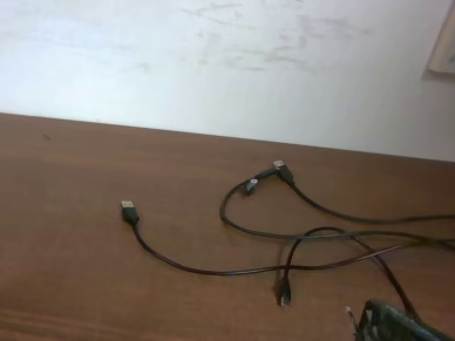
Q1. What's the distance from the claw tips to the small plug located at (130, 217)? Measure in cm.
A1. 31.3 centimetres.

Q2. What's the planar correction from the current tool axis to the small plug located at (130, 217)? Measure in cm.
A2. Left 5.2 centimetres, then down 13.5 centimetres.

